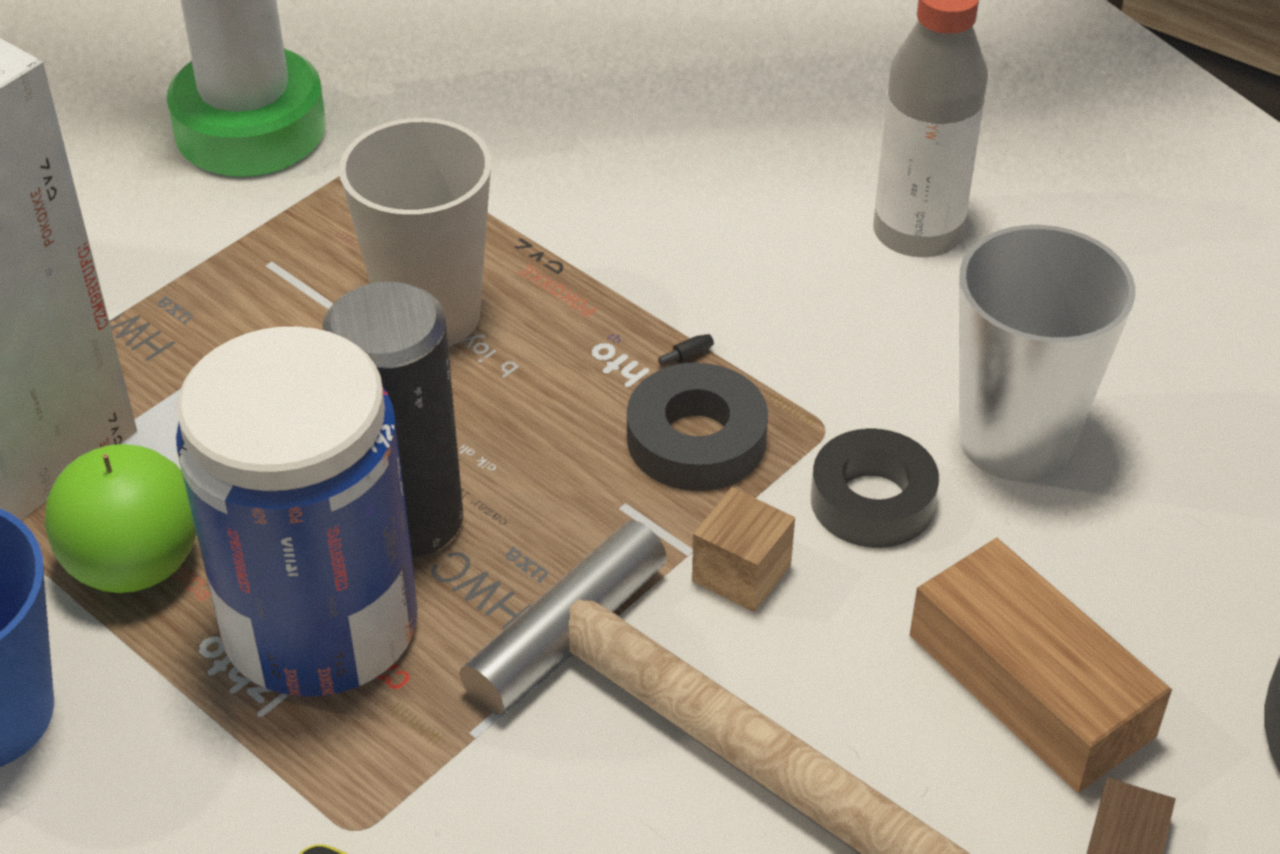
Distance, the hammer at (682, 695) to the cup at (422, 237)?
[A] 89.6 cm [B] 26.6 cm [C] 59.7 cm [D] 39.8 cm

B

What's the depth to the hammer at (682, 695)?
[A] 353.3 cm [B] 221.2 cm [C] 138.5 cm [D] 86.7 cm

D

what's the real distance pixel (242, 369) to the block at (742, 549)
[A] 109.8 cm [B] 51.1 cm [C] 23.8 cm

C

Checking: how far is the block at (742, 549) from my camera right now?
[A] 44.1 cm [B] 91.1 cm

B

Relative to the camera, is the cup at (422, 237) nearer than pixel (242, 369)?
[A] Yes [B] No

B

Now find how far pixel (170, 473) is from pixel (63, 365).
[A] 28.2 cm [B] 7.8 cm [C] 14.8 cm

B

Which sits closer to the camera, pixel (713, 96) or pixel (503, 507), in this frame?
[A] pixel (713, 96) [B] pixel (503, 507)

B

